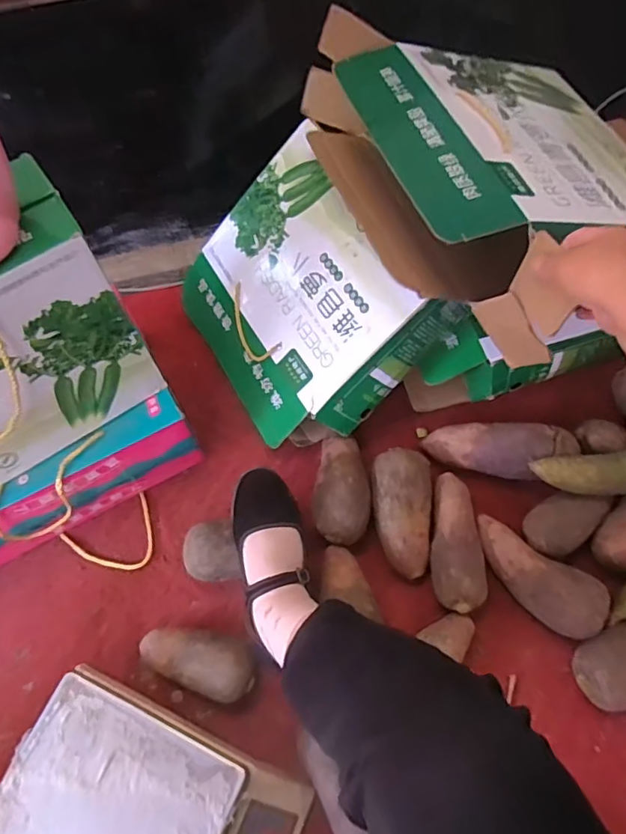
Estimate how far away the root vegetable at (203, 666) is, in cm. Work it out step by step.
Edges: (143, 637), (254, 682)
True size ≈ 14.7 cm
Size in the image = √((254 − 143)² + (682 − 637)²) = 120 px
Focal length ≈ 540 px
Distance from the camera = focal length × true size / size in the image = 540 × 14.7 / 120 = 66.2 cm
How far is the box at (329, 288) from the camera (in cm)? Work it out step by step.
Edges: (231, 209), (385, 398)
True size ≈ 36.9 cm
Size in the image = √((385 − 231)² + (398 − 209)²) = 244 px
Distance from the camera = focal length × true size / size in the image = 540 × 36.9 / 244 = 81.7 cm
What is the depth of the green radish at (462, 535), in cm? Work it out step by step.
Edges: (448, 472), (463, 614)
True size ≈ 18.9 cm
Size in the image = √((463 − 448)² + (614 − 472)²) = 143 px
Distance from the camera = focal length × true size / size in the image = 540 × 18.9 / 143 = 71.4 cm
